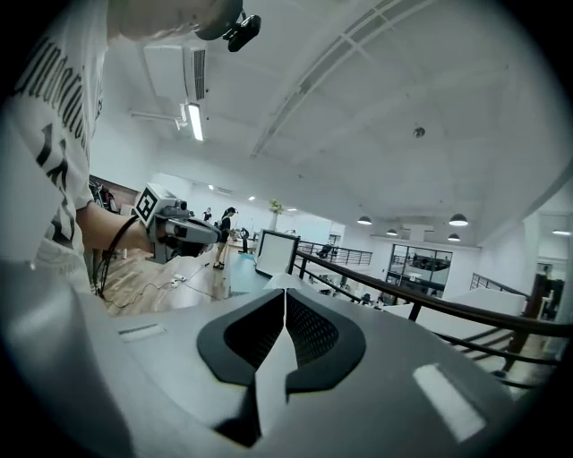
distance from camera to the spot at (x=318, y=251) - 19.2 feet.
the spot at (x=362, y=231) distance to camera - 19.2 feet.
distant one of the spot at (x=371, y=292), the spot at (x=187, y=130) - The spot at (x=371, y=292).
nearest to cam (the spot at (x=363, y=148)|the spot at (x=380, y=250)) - The spot at (x=363, y=148).
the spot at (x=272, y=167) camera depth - 14.1 feet.
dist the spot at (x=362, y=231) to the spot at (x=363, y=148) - 13.3 feet.
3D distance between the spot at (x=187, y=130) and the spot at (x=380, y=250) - 29.0 feet.
